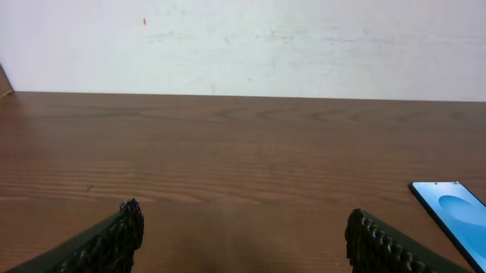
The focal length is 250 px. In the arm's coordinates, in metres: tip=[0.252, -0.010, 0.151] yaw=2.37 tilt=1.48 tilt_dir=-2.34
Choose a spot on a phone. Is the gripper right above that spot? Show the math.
Phone: pixel (454, 208)
Going straight down, the gripper lands: below the image
Error right in the image ≈ 0.266 m
Error up in the image ≈ 0.151 m
Image right, in the arm's axes = (cos(yaw), sin(yaw)) = (cos(2.37), sin(2.37)) = (-0.717, 0.697)
Image up, in the arm's axes = (-sin(yaw), cos(yaw)) = (-0.697, -0.717)
Move = error right × image right + error up × image up = 0.266 × (-0.717, 0.697) + 0.151 × (-0.697, -0.717) = (-0.296, 0.077) m
New position = tip + move = (0.252, -0.010) + (-0.296, 0.077) = (-0.044, 0.067) m
Distance to move = √((-0.296)² + 0.077²) = 0.306 m
Lined up (within 0.02 m)? 0.306 ≥ 0.02, so no
